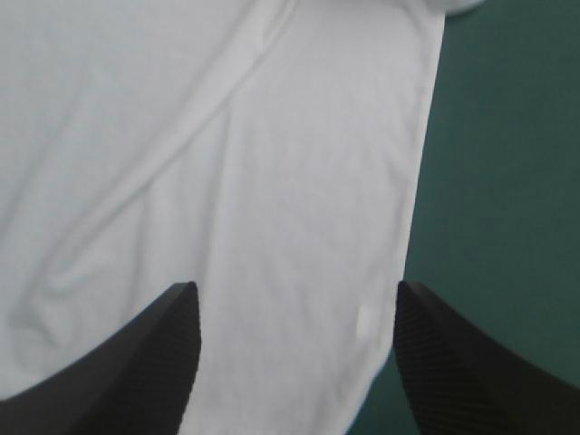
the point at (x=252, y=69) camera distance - 30 cm.
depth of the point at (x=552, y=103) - 30 cm.
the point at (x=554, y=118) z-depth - 30 cm.
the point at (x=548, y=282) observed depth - 29 cm.
